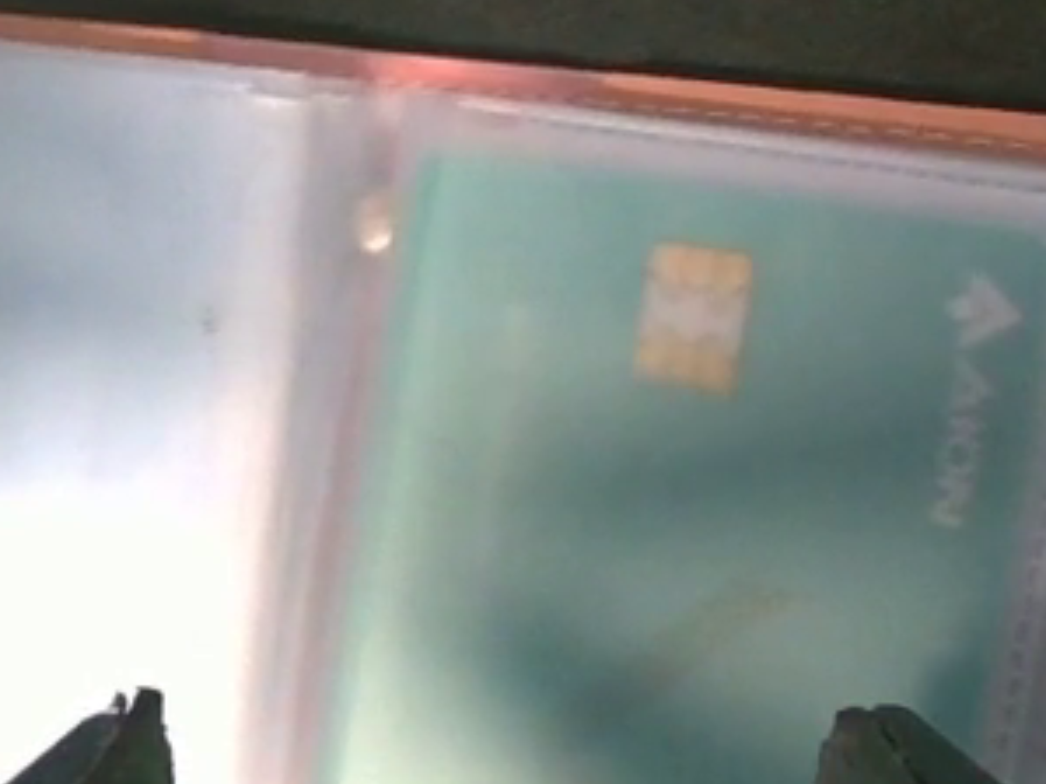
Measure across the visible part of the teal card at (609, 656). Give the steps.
True span ≈ 5.4 cm
Opposite edges: (346, 620), (987, 709)
Apparent span = sqrt((987 - 346)^2 + (709 - 620)^2) = 647 px
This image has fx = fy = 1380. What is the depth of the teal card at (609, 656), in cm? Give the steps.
Distance = focal length * true span / apparent span = 1380 * 5.4 / 647 = 11.5 cm
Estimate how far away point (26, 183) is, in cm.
14.2
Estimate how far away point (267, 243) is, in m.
0.129
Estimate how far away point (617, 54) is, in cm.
12.2
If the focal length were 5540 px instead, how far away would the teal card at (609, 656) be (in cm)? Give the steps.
Distance = focal length * true span / apparent span = 5540 * 5.4 / 647 = 46.2 cm
